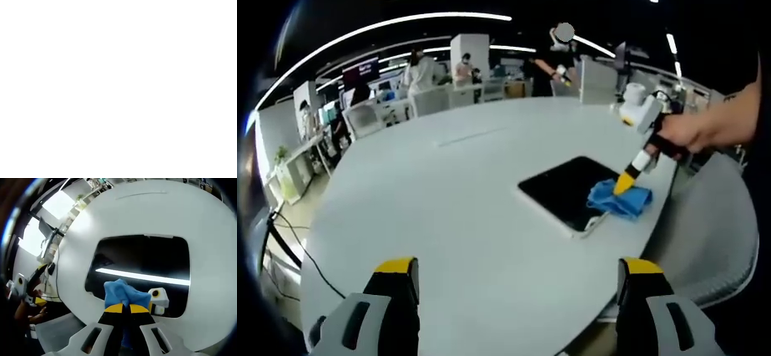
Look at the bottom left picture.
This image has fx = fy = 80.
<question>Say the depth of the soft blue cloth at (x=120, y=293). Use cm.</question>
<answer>Somewhere near 11.3 cm.</answer>
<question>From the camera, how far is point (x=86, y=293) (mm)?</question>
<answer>Roughly 183 mm from the viewpoint.</answer>
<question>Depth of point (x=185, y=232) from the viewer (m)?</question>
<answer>0.126 m or so.</answer>
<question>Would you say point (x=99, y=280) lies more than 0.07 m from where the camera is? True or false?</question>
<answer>True</answer>
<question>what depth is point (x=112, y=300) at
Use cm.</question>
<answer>It's 11.4 cm away.</answer>
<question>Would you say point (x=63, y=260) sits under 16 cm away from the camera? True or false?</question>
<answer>False</answer>
